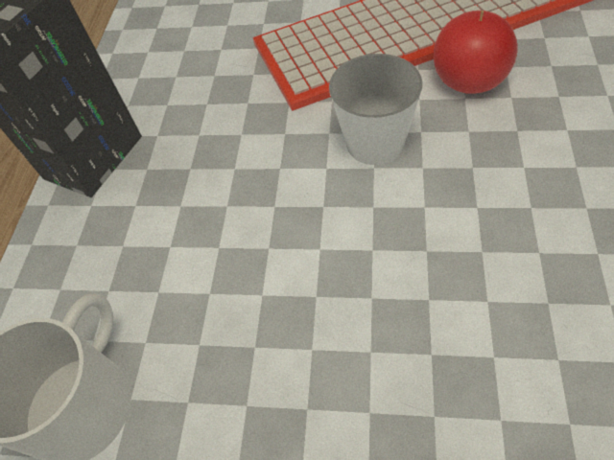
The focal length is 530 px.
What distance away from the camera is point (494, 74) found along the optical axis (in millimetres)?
521

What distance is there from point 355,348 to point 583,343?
0.581ft

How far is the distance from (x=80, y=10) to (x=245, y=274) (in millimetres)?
1747

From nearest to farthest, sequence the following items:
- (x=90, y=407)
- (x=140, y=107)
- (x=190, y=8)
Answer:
(x=90, y=407), (x=140, y=107), (x=190, y=8)

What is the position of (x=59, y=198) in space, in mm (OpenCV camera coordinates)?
(-258, -32, 550)

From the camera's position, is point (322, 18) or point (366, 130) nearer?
point (366, 130)

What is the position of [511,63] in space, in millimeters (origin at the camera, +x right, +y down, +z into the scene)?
(204, -166, 525)

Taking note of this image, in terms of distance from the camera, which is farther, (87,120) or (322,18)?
(322,18)

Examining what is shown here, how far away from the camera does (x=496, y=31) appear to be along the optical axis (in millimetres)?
509

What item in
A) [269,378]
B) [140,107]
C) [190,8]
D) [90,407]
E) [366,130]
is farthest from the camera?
[190,8]

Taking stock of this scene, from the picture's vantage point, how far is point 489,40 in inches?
19.95

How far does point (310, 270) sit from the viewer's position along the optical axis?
47.2 centimetres

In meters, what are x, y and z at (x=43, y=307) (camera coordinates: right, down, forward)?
(-0.240, 0.070, 0.480)

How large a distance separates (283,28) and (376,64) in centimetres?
18.7

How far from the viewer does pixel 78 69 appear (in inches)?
18.79

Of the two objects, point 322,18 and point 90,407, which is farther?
point 322,18

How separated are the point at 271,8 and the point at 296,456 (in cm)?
55.0

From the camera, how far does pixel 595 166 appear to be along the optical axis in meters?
0.500

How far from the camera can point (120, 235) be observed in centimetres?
51.6

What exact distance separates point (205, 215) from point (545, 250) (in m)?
0.313

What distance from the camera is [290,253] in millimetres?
484

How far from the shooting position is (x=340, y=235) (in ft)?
1.603

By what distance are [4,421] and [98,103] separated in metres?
0.292
